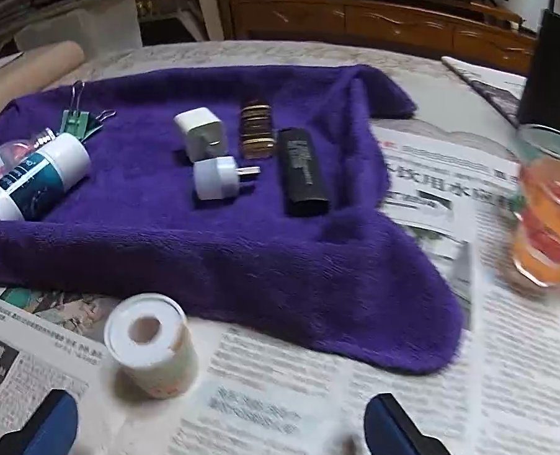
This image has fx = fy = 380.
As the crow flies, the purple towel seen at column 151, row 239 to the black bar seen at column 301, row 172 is 10 cm.
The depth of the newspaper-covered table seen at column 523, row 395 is 13 cm.
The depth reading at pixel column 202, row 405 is 13 cm.
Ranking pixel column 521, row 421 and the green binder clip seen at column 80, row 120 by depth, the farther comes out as the green binder clip seen at column 80, row 120.
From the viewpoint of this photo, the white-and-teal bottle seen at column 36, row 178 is 20 cm away.
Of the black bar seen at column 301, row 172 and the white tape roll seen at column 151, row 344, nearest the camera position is the white tape roll.
